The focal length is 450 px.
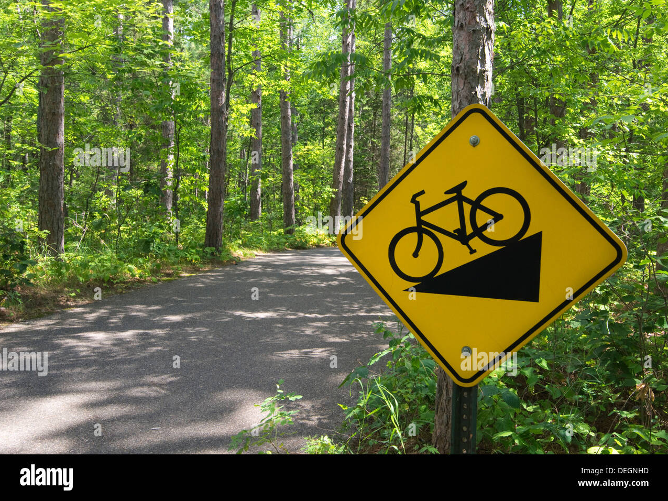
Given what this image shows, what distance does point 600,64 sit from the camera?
7.59 metres

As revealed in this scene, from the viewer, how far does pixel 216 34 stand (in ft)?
41.0

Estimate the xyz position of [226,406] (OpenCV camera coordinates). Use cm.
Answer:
(-104, 151, 438)

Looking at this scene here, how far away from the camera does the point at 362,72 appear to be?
8.35 meters

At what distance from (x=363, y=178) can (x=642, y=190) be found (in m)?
29.9

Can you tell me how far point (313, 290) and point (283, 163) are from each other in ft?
39.9

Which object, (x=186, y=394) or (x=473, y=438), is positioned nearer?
(x=473, y=438)

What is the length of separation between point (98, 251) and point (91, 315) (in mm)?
3948

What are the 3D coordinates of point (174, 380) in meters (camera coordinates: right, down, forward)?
(-1.75, 1.42, 4.98)

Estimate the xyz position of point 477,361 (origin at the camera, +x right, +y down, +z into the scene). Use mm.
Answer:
(602, 467, 1907)

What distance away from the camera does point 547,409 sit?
379cm

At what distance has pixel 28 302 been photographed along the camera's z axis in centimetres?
727

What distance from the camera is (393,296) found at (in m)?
2.08

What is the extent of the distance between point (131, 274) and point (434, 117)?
77.5 feet

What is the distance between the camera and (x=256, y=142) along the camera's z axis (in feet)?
70.2

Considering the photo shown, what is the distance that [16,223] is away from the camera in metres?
12.0

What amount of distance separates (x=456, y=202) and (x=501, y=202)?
188mm

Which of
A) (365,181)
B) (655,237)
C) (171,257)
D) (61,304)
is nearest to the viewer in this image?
(655,237)

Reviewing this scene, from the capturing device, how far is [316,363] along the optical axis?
5.59 meters

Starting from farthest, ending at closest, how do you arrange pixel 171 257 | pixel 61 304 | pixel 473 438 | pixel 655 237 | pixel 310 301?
pixel 171 257, pixel 310 301, pixel 61 304, pixel 655 237, pixel 473 438

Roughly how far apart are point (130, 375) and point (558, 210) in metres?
4.78

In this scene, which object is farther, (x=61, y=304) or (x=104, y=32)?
(x=104, y=32)

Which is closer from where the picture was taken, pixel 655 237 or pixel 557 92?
pixel 655 237
